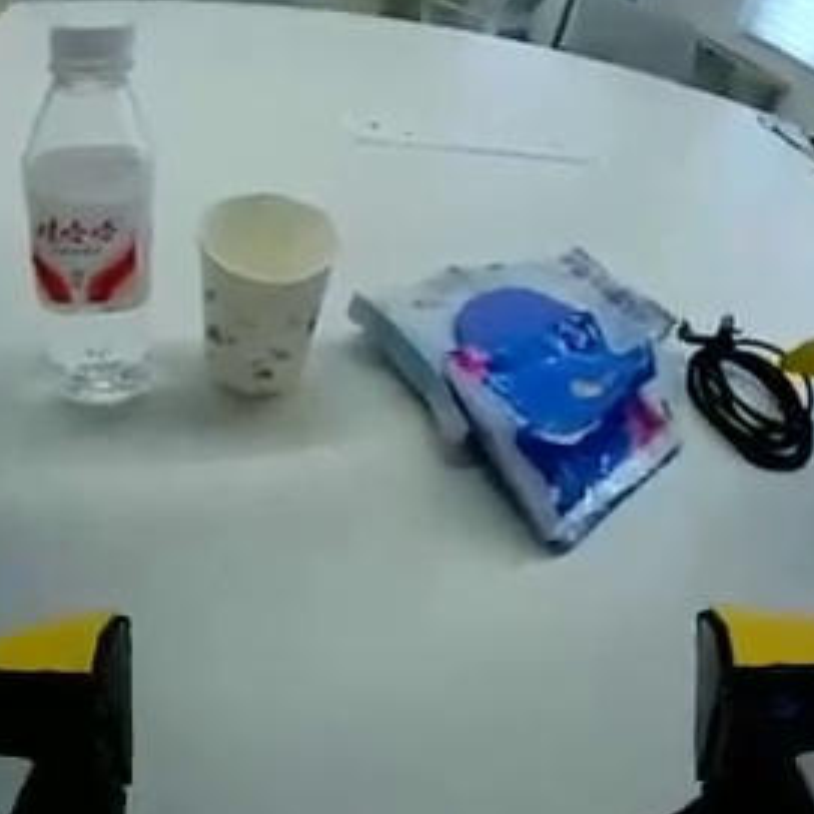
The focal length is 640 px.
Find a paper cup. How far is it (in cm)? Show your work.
Location: (265, 244)
Opposite edges: (267, 196), (267, 394)
Size in the image = 394 - 196 = 198 px
True size ~ 9.4 cm
Depth = focal length * true size / size in the image = 640 * 9.4 / 198 = 30.4 cm
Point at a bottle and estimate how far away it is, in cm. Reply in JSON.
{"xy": [85, 160], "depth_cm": 19.9}
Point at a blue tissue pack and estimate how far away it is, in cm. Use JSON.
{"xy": [527, 361], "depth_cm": 34.3}
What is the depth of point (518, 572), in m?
0.264
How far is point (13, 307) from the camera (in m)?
0.305
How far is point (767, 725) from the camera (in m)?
0.069
